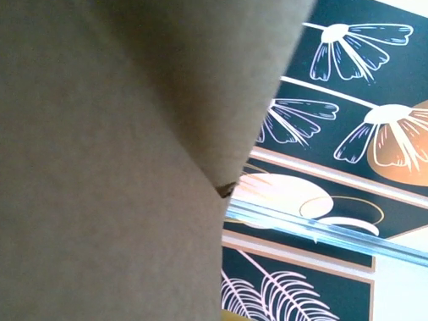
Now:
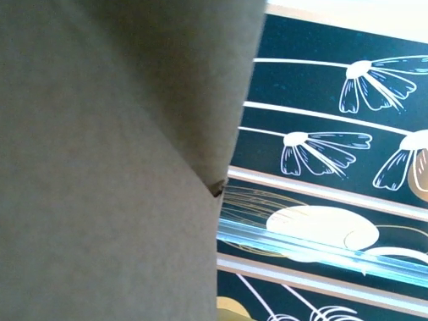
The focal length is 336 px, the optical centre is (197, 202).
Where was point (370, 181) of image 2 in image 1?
[331, 152]
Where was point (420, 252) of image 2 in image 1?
[368, 223]
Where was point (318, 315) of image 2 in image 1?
[270, 280]
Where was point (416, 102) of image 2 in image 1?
[387, 74]
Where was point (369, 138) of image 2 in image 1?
[335, 108]
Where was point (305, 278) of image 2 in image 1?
[260, 244]
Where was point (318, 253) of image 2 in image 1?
[274, 221]
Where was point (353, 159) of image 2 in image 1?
[318, 129]
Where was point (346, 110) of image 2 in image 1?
[316, 77]
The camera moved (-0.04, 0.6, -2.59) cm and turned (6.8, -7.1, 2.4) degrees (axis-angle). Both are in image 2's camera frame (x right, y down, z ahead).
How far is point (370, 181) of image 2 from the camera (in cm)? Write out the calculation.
Same point in image 1: (331, 152)
Lens distortion: small
Corrected for the turn = (331, 152) rotated by (-6.8, 7.1, -2.4) degrees = (379, 184)
Disparity in x = 379 − 370 = 9 px, too small to triangulate
Estimated depth ≈ 56.9 cm
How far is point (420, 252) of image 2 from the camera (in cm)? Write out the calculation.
Same point in image 1: (368, 223)
Lens distortion: small
Corrected for the turn = (368, 223) rotated by (-6.8, 7.1, -2.4) degrees = (429, 258)
Disparity in x = 429 − 420 = 9 px, too small to triangulate
Estimated depth ≈ 76.3 cm
